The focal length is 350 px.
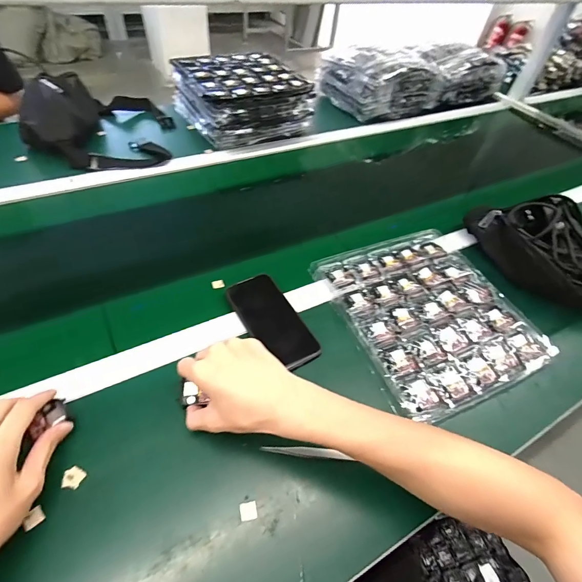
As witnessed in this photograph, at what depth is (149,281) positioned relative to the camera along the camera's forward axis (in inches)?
35.20

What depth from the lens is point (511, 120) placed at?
3.907 ft

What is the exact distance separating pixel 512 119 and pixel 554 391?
1.065m

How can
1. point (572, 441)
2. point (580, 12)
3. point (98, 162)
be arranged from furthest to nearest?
point (580, 12)
point (572, 441)
point (98, 162)

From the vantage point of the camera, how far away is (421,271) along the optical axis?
598 mm

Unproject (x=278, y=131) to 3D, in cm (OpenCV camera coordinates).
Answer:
(-3.0, -39.6, 86.3)

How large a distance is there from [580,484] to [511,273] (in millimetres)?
1149

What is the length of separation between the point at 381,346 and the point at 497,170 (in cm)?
111.4

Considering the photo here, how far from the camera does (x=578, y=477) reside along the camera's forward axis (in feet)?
4.018

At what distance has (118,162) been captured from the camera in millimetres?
749

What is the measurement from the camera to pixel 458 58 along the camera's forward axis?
1063 mm

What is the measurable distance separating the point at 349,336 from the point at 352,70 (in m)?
0.815

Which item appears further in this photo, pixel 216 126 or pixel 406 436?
pixel 216 126

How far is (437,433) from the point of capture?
0.344 meters

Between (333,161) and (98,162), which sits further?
(333,161)

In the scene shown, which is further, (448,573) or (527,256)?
(448,573)

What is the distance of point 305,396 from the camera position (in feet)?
1.157

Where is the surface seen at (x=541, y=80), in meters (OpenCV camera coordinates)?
(0.954, -0.802, 1.323)

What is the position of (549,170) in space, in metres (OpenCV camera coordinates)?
(0.843, -0.393, 1.134)

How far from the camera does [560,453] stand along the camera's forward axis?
1.265 m

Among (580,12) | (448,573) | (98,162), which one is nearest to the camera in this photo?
(98,162)

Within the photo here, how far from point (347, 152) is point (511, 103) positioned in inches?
23.51

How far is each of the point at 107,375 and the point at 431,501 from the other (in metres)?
0.391
